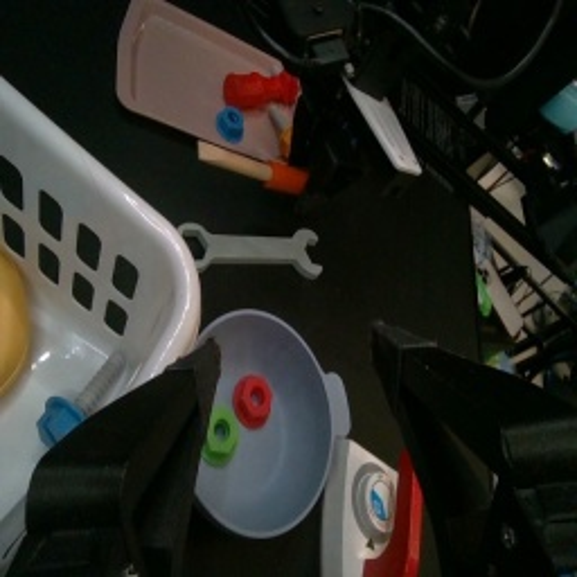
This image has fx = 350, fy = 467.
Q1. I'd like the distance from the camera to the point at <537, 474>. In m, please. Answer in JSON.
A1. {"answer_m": 0.071}

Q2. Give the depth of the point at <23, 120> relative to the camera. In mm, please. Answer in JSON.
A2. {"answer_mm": 191}

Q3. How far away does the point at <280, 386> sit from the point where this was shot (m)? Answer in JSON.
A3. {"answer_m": 0.327}

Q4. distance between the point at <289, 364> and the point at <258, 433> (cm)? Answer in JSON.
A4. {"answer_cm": 5.4}

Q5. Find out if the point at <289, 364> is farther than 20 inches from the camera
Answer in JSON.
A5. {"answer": false}

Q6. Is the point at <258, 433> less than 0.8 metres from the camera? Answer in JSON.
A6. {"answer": true}

